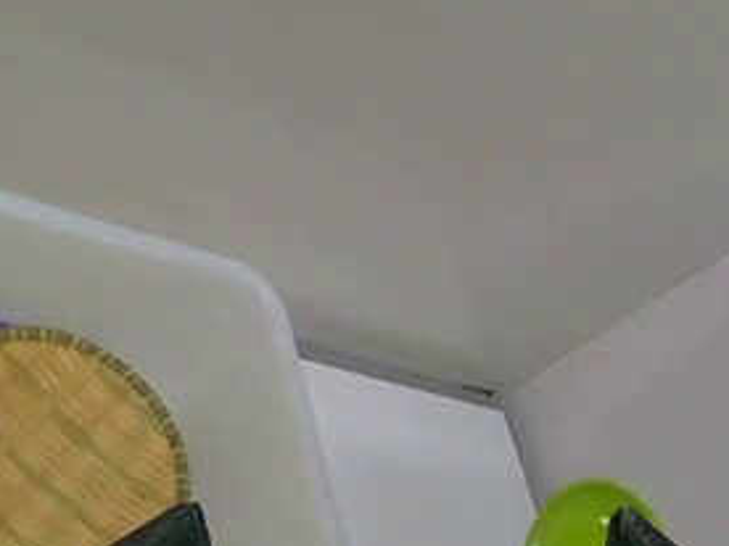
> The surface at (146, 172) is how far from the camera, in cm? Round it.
74 cm
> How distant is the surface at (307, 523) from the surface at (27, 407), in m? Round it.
0.19 m
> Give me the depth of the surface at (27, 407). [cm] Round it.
66 cm
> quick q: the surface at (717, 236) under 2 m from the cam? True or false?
true
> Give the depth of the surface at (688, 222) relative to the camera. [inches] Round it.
37 in
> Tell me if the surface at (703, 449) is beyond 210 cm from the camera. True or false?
false
